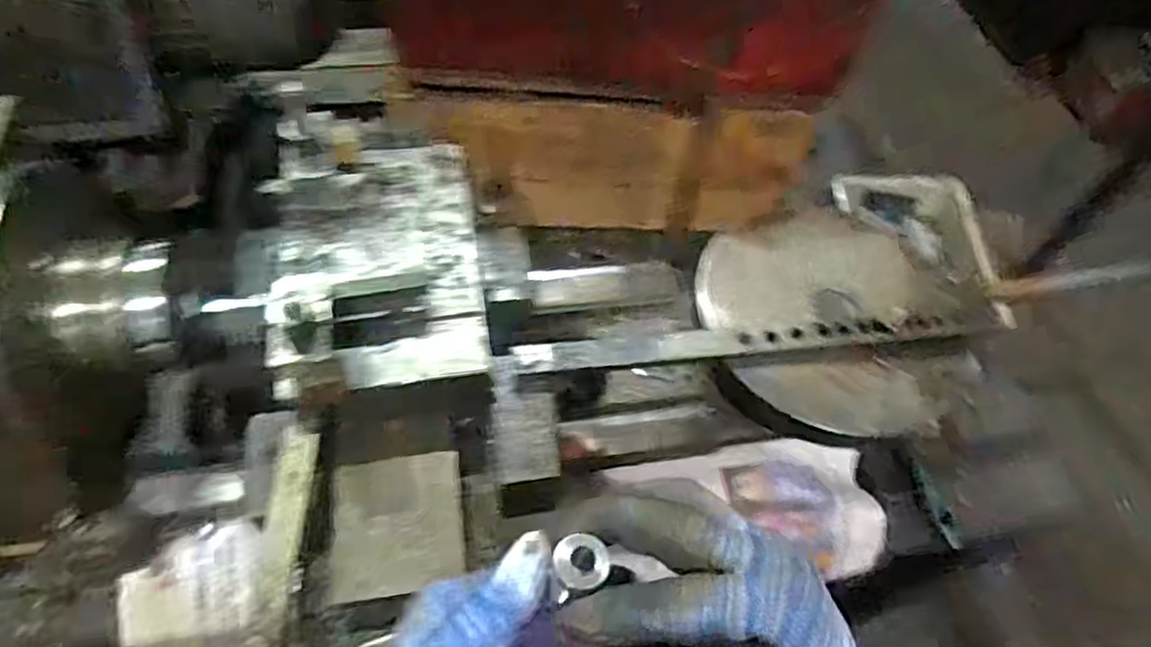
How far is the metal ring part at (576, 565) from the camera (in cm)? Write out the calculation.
Opposite edges: (581, 533), (581, 593)
Real span ≈ 2.2 cm
Span in pixels = 593 − 533 = 60 px
Focal length ≈ 740 px
Distance = focal length × real span ÷ span in pixels = 740 × 2.2 ÷ 60 = 27.1 cm
